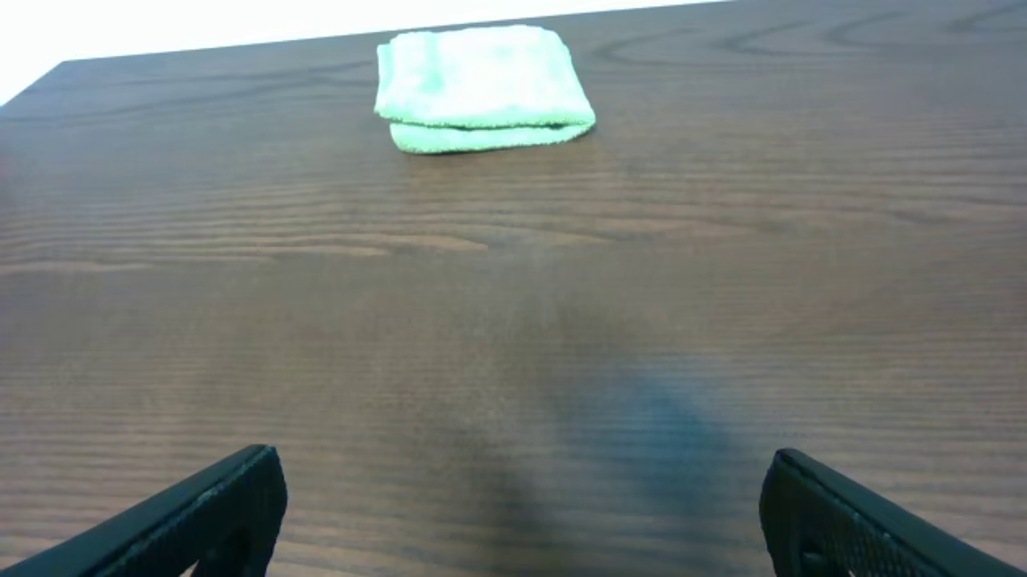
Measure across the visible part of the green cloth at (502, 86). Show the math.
Real size ≈ 14.6 cm
Endpoints: (378, 95), (578, 82)
Size in pixels = √((578 − 378)² + (95 − 82)²) = 200 px
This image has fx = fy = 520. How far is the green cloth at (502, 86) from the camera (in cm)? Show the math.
Distance from the camera = focal length × real size ÷ size in pixels = 520 × 14.6 ÷ 200 = 38.0 cm
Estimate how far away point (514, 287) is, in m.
0.291
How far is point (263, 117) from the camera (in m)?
0.455
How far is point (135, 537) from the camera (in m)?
0.062
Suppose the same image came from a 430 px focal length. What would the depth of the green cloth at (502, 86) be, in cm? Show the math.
Distance from the camera = focal length × real size ÷ size in pixels = 430 × 14.6 ÷ 200 = 31.4 cm
